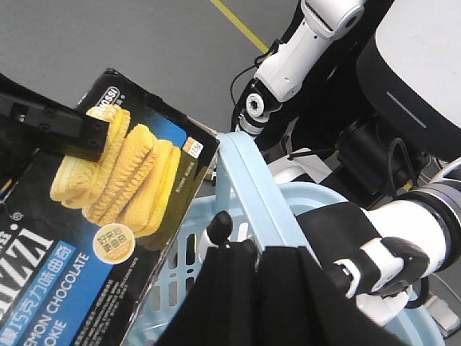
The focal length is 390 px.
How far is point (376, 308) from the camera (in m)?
0.24
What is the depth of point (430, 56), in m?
0.53
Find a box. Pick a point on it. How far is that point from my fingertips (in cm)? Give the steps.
Where the fingertips would meet: at (255, 267), depth ≈ 12.0 cm
Box: at (76, 276), depth ≈ 25.8 cm
Forward = object depth − fingertip depth = 25.8 − 12.0 = 13.8 cm
Right of the fingertips ≈ -11.6 cm
Down from the fingertips ≈ 4.0 cm
Distance = √(forward² + right² + down²) = √(13.8² + (-11.6)² + 4.0²) = 18.5 cm
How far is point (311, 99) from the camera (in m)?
1.08
